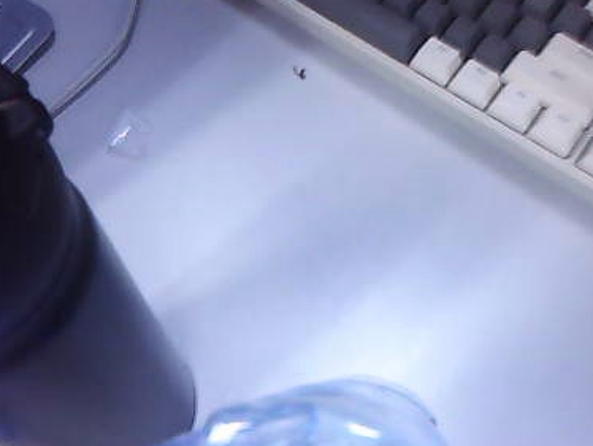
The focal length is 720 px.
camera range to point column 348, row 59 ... 16.3 inches.
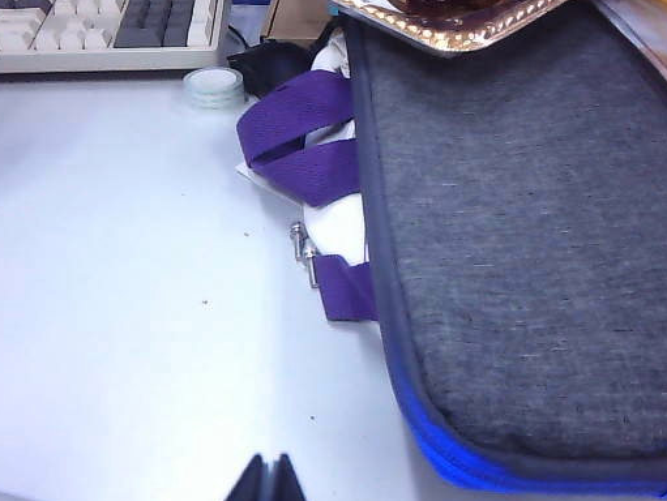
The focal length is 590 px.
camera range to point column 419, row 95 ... 12.4 inches.
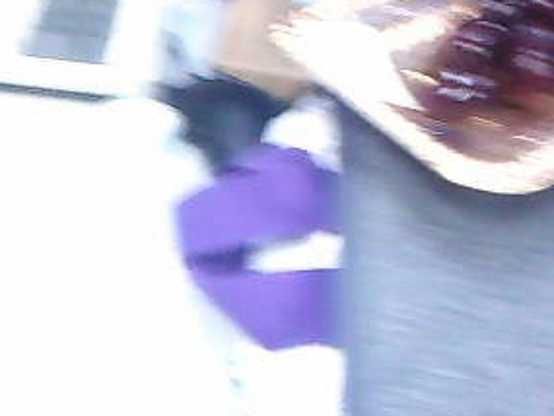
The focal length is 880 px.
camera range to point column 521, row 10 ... 17.2 inches.
